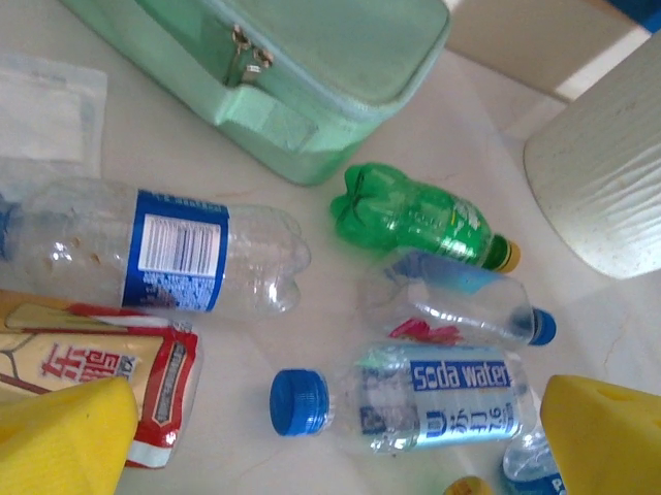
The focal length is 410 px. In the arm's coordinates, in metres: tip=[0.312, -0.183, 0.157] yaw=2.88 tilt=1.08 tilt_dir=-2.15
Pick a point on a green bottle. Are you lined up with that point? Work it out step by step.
Green bottle: pixel (386, 210)
Where the gripper would land if it went straight down: (192, 446)
Offset right in the image ≈ 0.091 m
Offset up in the image ≈ 0.141 m
Image right, in the arm's axes = (cos(yaw), sin(yaw)) = (cos(2.88), sin(2.88)) = (-0.966, 0.259)
Image up, in the arm's axes = (-sin(yaw), cos(yaw)) = (-0.259, -0.966)
Move = offset right * image right + offset up * image up = 0.091 * (-0.966, 0.259) + 0.141 * (-0.259, -0.966) = (-0.124, -0.113) m
Target = tip + move = (0.312, -0.183) + (-0.124, -0.113) = (0.188, -0.296) m
Length of the move = sqrt((-0.124)^2 + (-0.113)^2) = 0.168 m
Lined up (within 0.02 m)? 0.168 >= 0.02, so no
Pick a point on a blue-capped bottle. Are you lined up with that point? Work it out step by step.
Blue-capped bottle: pixel (400, 396)
Where the gripper would land if it went straight down: (192, 446)
Offset right in the image ≈ 0.087 m
Offset up in the image ≈ 0.022 m
Image right, in the arm's axes = (cos(yaw), sin(yaw)) = (cos(2.88), sin(2.88)) = (-0.966, 0.259)
Image up, in the arm's axes = (-sin(yaw), cos(yaw)) = (-0.259, -0.966)
Move = offset right * image right + offset up * image up = 0.087 * (-0.966, 0.259) + 0.022 * (-0.259, -0.966) = (-0.090, 0.001) m
Target = tip + move = (0.312, -0.183) + (-0.090, 0.001) = (0.222, -0.182) m
Length of the move = sqrt((-0.090)^2 + 0.001^2) = 0.090 m
Lined up (within 0.02 m)? 0.090 >= 0.02, so no
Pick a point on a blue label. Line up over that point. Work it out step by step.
Blue label: pixel (178, 255)
Where the gripper would land if it went straight down: (192, 446)
Offset right in the image ≈ -0.032 m
Offset up in the image ≈ 0.071 m
Image right, in the arm's axes = (cos(yaw), sin(yaw)) = (cos(2.88), sin(2.88)) = (-0.966, 0.259)
Image up, in the arm's axes = (-sin(yaw), cos(yaw)) = (-0.259, -0.966)
Move = offset right * image right + offset up * image up = -0.032 * (-0.966, 0.259) + 0.071 * (-0.259, -0.966) = (0.013, -0.077) m
Target = tip + move = (0.312, -0.183) + (0.013, -0.077) = (0.325, -0.260) m
Length of the move = sqrt(0.013^2 + (-0.077)^2) = 0.078 m
Lined up to begin with (within 0.02 m)? 0.078 >= 0.02, so no
